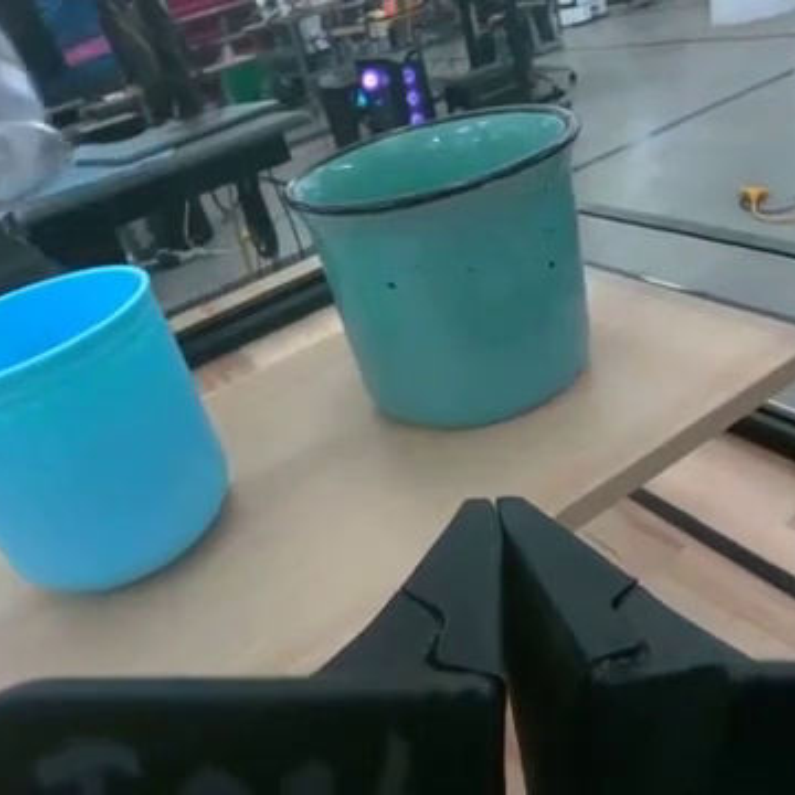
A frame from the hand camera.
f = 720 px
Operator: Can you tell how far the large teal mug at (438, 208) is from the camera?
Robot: Somewhere near 8.8 in.
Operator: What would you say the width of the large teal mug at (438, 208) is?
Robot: Just about 3.6 in.
